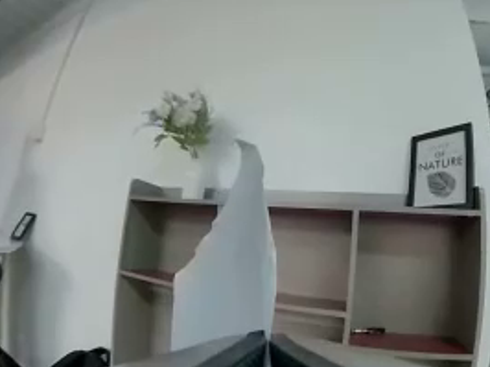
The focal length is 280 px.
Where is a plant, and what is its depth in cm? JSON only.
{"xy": [181, 118], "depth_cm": 75.7}
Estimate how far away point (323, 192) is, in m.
0.749
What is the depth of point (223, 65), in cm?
96.9
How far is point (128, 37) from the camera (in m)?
1.239
